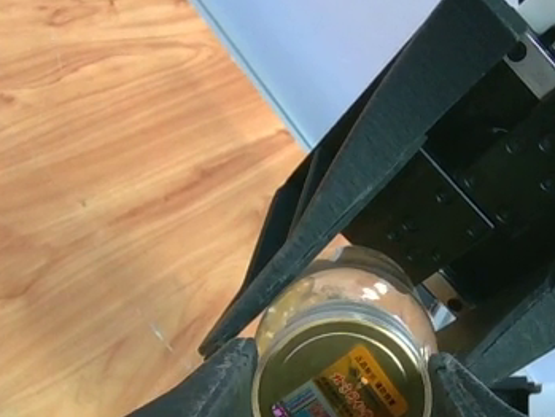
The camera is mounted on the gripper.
In a straight line, how far is the bottle seen at (341, 398) from the fingertips? Use cm.
1.5 cm
